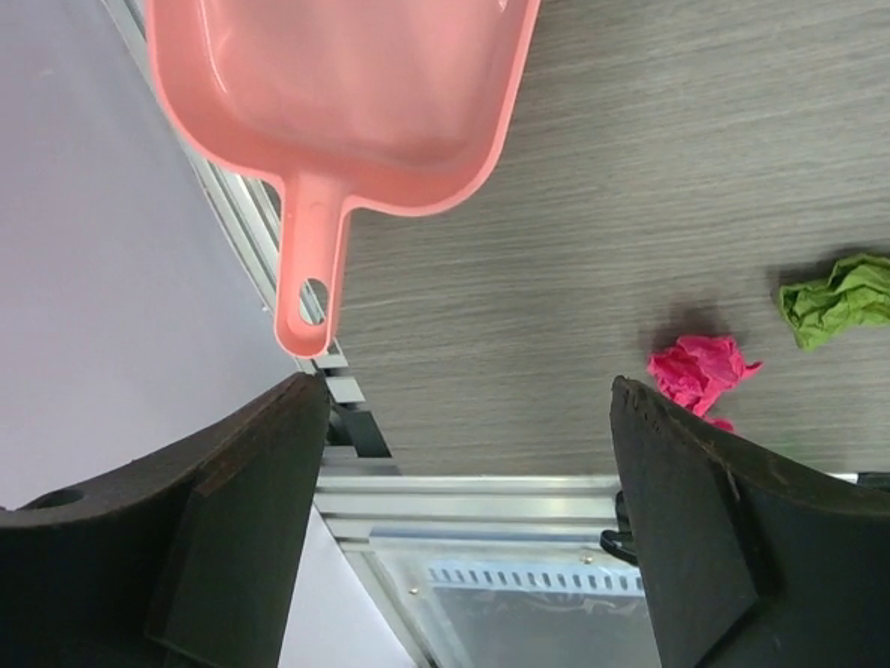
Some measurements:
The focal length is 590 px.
Which way in the image would the green scrap seen at (x=868, y=291) need to slide to cover the pink dustpan seen at (x=348, y=75), right or left?
left
The green scrap seen at (x=868, y=291) should sit in the middle of the final image. Adding canvas is not allowed, only trimming: which side, right or left?
left
